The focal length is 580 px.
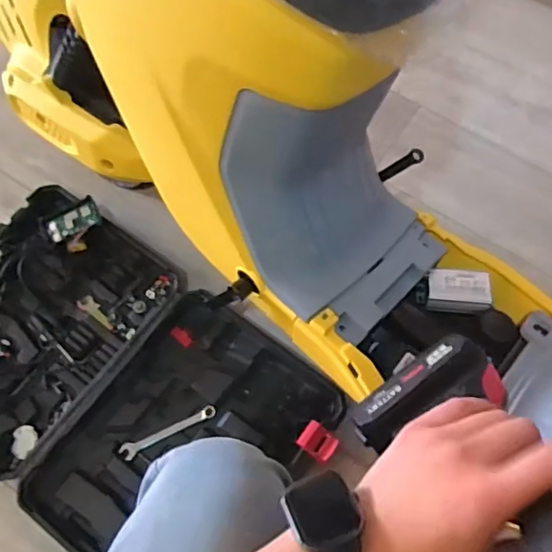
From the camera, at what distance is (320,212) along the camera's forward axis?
2.198ft

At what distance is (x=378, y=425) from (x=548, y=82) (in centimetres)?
102.6

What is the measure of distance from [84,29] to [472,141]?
0.75 m

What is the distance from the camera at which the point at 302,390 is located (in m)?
0.92

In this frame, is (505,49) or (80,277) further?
(505,49)

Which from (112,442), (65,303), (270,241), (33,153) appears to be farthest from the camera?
(33,153)

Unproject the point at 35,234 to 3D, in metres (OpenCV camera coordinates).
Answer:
(-0.402, -0.069, 0.977)

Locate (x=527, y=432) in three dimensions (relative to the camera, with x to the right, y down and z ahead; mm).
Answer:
(143, 89, 332)

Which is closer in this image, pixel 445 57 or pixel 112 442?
pixel 112 442

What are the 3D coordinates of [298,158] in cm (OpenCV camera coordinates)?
(2.4, -12.5, 62.4)

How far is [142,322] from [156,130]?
0.36m

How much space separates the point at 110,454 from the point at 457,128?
85.2 cm

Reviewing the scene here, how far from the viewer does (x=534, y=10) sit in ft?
3.97

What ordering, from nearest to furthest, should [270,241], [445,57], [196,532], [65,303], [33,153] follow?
[196,532] → [270,241] → [65,303] → [33,153] → [445,57]

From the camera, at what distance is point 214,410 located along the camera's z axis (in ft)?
2.95

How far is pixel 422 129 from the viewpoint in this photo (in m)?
1.12

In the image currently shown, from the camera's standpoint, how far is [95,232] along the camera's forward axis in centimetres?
98.1

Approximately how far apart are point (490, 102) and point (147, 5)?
83.5 cm

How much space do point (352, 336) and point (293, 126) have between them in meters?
0.26

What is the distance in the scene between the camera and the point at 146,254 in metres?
0.99

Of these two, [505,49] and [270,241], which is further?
[505,49]

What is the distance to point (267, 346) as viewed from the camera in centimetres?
94.1

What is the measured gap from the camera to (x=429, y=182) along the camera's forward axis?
3.593ft
